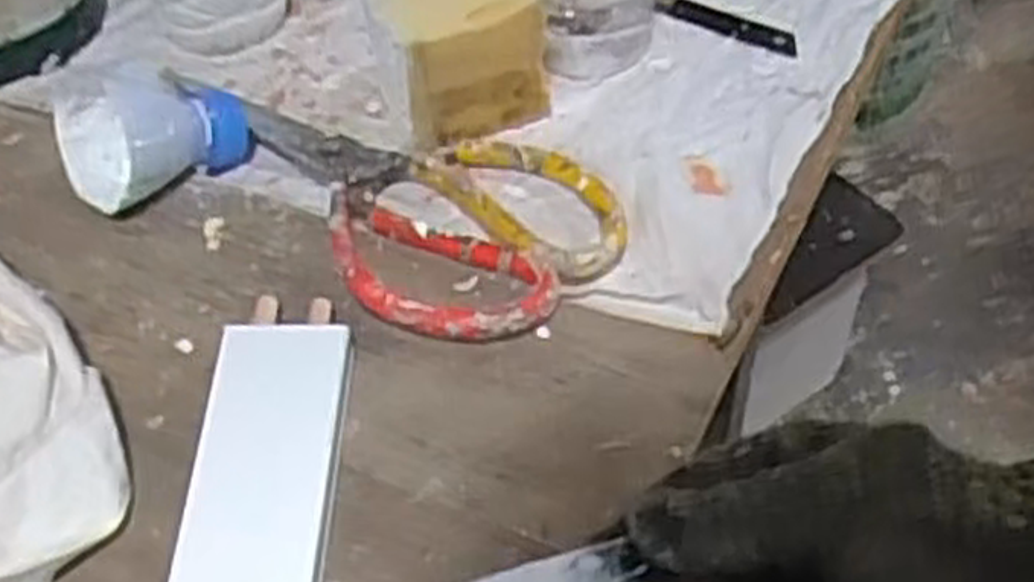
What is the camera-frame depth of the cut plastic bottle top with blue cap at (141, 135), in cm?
49.3
